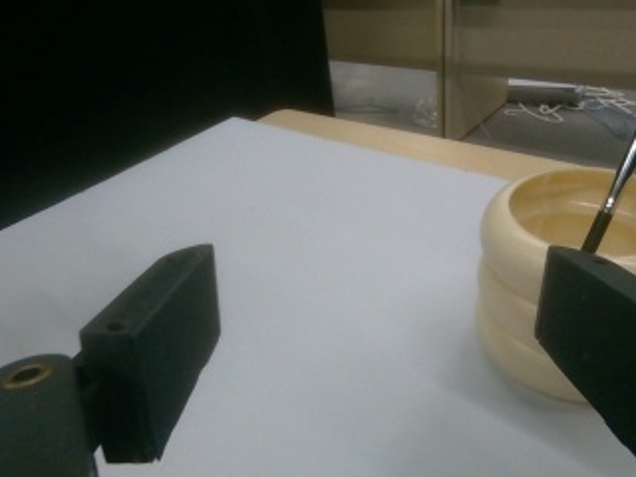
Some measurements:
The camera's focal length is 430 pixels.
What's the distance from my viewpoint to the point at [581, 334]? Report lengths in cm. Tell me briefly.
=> 8.3 centimetres or so.
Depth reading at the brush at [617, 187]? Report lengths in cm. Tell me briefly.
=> Approximately 21.6 centimetres.
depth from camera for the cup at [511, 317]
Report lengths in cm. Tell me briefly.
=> Estimated at 21.9 centimetres.
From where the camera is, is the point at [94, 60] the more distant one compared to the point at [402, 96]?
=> no
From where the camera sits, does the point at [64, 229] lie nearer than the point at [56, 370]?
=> no
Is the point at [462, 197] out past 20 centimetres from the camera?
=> yes
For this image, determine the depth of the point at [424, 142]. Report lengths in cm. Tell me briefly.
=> About 55.9 centimetres.
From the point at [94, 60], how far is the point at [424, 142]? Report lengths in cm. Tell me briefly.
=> Around 72.3 centimetres, point to point.
